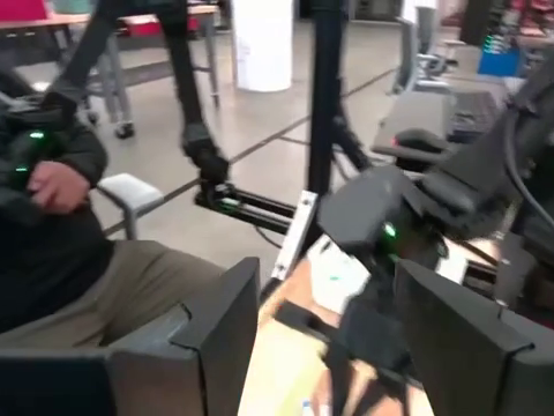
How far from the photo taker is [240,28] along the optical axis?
12.907 ft

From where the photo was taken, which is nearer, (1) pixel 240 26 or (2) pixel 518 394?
(2) pixel 518 394

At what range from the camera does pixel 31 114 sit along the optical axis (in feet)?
1.714

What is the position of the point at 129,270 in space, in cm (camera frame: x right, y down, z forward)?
(-30.5, 13.1, 79.0)

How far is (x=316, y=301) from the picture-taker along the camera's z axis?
55.3 cm

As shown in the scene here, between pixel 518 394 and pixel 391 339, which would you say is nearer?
pixel 518 394

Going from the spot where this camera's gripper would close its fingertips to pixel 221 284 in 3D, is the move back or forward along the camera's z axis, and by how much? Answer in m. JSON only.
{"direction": "back", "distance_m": 0.023}

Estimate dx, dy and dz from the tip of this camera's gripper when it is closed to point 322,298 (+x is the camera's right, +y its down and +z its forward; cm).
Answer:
(5.2, 11.4, 43.5)

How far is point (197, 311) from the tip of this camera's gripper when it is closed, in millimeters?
47

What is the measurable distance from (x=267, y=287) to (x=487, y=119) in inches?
31.37

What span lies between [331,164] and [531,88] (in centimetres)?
31.3

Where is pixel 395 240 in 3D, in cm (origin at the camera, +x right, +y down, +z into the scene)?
(9.0, 2.5, 27.9)

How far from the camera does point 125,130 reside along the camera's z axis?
10.659 ft

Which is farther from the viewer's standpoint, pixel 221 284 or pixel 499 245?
pixel 499 245

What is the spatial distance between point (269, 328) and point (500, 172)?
0.351m

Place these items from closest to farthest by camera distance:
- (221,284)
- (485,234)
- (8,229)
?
(221,284)
(485,234)
(8,229)

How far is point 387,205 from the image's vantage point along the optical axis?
269 mm

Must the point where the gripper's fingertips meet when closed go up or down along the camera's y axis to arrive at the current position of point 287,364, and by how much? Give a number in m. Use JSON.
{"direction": "down", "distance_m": 0.177}

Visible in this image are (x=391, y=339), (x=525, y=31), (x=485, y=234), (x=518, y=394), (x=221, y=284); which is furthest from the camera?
(x=525, y=31)

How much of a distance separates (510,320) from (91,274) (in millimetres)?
792

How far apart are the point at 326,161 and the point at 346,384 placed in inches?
13.99

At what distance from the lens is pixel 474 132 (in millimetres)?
911

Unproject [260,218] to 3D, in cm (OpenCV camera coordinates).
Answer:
(-3.1, 2.1, 72.9)

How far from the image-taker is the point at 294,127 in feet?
11.357

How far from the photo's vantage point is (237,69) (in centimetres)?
424.1

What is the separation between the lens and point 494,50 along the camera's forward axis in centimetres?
369.7
